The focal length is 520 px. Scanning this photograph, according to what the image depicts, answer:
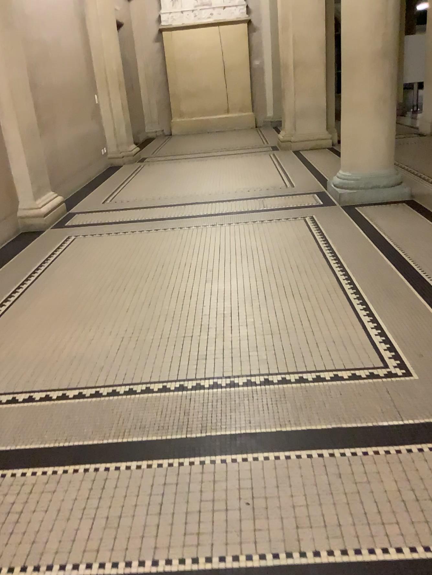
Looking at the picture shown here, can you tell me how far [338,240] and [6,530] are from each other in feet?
10.6

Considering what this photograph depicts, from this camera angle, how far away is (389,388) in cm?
225

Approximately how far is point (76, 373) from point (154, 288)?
108 cm

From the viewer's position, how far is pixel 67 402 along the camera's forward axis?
238 cm

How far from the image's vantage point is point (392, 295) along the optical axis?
3.11 m

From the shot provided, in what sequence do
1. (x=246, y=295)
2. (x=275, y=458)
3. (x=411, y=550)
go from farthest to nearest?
(x=246, y=295), (x=275, y=458), (x=411, y=550)

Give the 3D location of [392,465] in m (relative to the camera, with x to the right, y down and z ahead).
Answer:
(0.62, 0.62, 1.83)

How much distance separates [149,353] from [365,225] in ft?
8.52

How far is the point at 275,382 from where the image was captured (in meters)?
2.37

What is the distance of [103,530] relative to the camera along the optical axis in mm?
1679

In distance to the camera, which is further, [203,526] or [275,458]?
[275,458]

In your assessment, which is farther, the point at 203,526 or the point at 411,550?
the point at 203,526

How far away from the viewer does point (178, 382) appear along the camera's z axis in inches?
96.3

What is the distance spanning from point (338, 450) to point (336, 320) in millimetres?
1083

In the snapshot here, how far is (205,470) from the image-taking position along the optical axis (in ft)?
6.24

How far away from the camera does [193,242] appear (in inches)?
177

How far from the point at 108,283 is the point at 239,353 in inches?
57.1

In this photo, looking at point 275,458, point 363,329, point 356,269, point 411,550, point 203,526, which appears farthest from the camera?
point 356,269

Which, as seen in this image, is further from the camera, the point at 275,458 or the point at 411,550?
the point at 275,458

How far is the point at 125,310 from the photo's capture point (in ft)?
10.7

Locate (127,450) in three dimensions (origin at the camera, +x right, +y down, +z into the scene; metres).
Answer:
(-0.34, 0.63, 2.02)

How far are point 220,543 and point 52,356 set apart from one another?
61.1 inches

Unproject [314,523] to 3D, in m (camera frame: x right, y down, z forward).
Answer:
(0.31, 0.74, 1.63)
